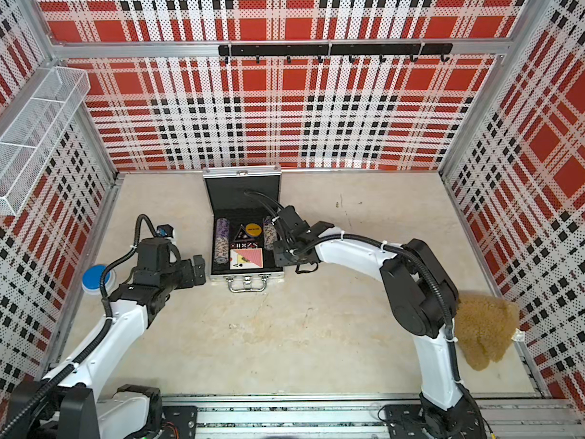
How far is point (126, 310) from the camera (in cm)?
57.0
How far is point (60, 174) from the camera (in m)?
0.974
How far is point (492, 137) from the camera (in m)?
1.023
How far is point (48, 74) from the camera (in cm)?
86.6
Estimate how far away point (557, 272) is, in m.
0.803
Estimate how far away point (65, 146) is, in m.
1.004
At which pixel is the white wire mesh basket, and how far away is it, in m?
(3, 184), 0.693 m
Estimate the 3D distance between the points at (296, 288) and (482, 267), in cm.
56.7
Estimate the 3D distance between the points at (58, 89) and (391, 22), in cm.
86.4
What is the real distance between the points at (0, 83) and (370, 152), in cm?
105.6
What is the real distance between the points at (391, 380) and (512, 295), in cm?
43.6
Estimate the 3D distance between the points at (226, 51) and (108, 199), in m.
0.657
